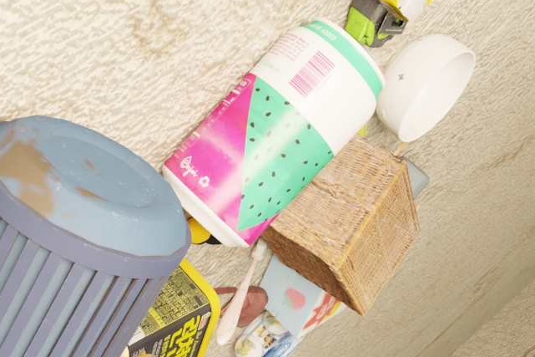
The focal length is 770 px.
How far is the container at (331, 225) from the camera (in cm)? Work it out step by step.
Opposite edges: (396, 155), (312, 282)
True span parallel to the image plane: about 14.6 cm
Span in the image = sqrt((396 - 312)^2 + (282 - 155)^2) = 152 px
Distance from the camera = focal length * true span / span in the image = 770 * 14.6 / 152 = 74.0 cm
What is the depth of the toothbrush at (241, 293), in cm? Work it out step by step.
Opposite edges: (261, 239), (219, 345)
True span parallel to the image plane: about 10.9 cm
Span in the image = sqrt((261 - 219)^2 + (345 - 239)^2) = 114 px
Distance from the camera = focal length * true span / span in the image = 770 * 10.9 / 114 = 73.6 cm
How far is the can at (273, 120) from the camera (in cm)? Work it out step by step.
Opposite edges: (355, 40), (189, 216)
True span parallel to the image plane: about 18.0 cm
Span in the image = sqrt((355 - 189)^2 + (216 - 40)^2) = 242 px
Distance from the camera = focal length * true span / span in the image = 770 * 18.0 / 242 = 57.3 cm
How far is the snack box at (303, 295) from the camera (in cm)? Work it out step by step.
Opposite edges: (270, 260), (342, 310)
True span parallel to the image plane: about 10.2 cm
Span in the image = sqrt((342 - 270)^2 + (310 - 260)^2) = 88 px
Distance from the camera = focal length * true span / span in the image = 770 * 10.2 / 88 = 89.2 cm
